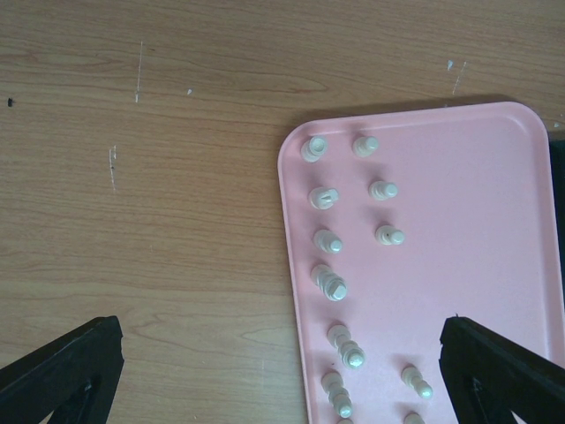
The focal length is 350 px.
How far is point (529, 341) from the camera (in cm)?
29.1
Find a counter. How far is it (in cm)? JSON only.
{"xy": [159, 194], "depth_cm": 26.6}
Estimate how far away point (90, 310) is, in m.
0.263
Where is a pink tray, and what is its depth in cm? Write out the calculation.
Pixel: (477, 204)
Endpoints: (292, 281), (559, 254)
Size in pixels = sqrt((559 - 292)^2 + (281 - 254)^2) = 268 px
True size: about 22.2 cm
Depth = focal length * true size / size in pixels = 350 * 22.2 / 268 = 29.0 cm
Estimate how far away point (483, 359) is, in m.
0.075
